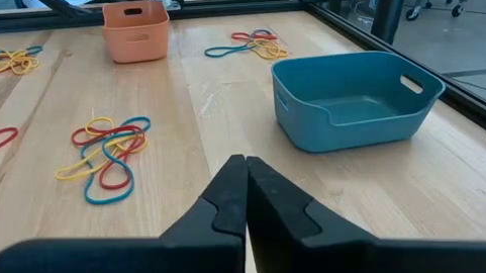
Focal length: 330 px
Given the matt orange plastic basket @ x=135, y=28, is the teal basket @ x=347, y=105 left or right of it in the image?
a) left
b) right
b)
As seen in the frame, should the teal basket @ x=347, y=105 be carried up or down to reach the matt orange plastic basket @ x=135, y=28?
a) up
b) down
a)
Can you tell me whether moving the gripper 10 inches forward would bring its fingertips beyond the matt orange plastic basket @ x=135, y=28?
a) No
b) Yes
a)
